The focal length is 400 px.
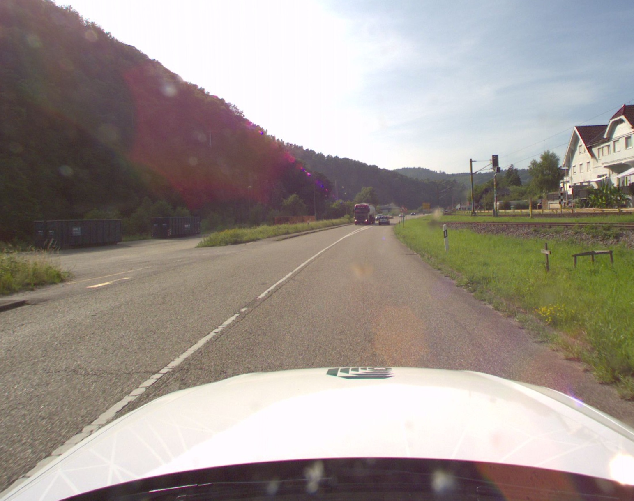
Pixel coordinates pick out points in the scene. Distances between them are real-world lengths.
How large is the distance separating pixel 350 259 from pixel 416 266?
323 cm

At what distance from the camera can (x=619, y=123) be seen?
137 ft

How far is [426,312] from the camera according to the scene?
628cm

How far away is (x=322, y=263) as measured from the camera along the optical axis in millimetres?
13715

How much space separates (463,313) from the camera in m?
6.12

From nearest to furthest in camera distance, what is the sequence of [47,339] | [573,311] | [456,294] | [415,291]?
[573,311] → [47,339] → [456,294] → [415,291]

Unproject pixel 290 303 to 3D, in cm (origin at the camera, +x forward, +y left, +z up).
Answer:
(743, 43, -93)

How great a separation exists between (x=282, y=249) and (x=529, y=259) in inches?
497

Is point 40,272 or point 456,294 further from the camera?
point 40,272

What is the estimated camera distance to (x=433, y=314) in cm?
614

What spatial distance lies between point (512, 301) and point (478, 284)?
211cm

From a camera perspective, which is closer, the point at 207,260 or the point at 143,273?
the point at 143,273

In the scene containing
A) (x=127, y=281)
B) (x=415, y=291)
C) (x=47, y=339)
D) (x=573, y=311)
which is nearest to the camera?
(x=573, y=311)

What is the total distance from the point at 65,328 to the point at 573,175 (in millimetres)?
67514

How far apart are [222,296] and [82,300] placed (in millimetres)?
2629

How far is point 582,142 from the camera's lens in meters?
52.7

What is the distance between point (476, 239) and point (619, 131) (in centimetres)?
3790

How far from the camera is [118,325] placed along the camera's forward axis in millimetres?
6274

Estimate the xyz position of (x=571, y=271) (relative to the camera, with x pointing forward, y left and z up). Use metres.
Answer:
(7.99, -5.40, -0.44)

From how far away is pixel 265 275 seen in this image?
37.0ft

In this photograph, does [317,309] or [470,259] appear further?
[470,259]

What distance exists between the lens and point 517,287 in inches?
268

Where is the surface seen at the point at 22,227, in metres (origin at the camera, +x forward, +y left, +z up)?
(83.32, 56.50, 4.77)
